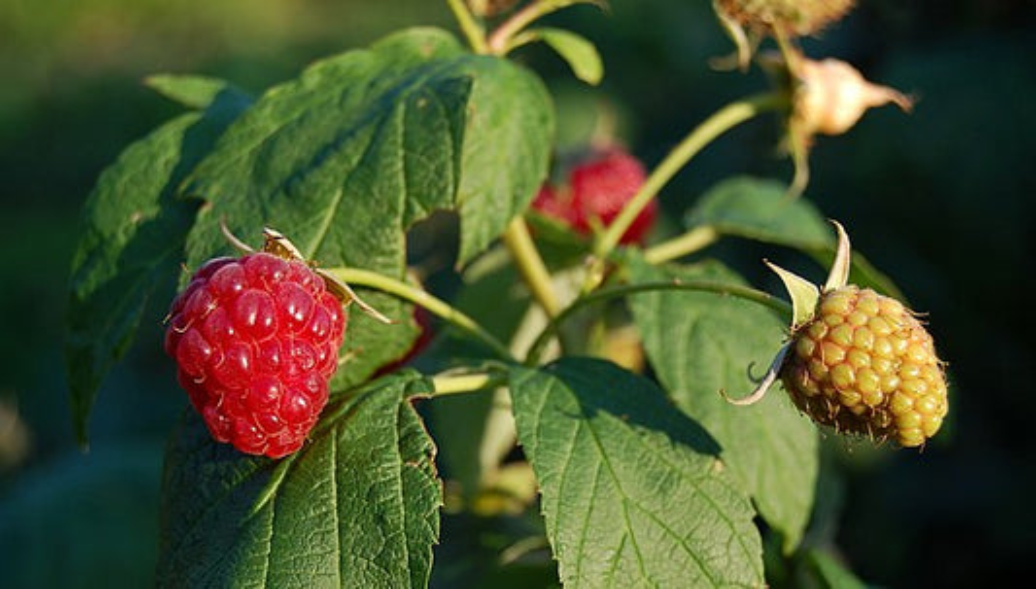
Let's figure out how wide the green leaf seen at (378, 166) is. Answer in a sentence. The span of the green leaf seen at (378, 166) from edge to edge is 1.7 in.
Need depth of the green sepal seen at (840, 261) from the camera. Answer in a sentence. The image puts the green sepal seen at (840, 261) at a depth of 8.7 in.
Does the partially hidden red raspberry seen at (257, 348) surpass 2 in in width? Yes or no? No
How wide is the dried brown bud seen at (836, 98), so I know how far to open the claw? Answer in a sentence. The breadth of the dried brown bud seen at (836, 98) is about 0.4 in.
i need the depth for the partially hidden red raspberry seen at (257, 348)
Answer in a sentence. The camera is separated from the partially hidden red raspberry seen at (257, 348) by 8.4 in.
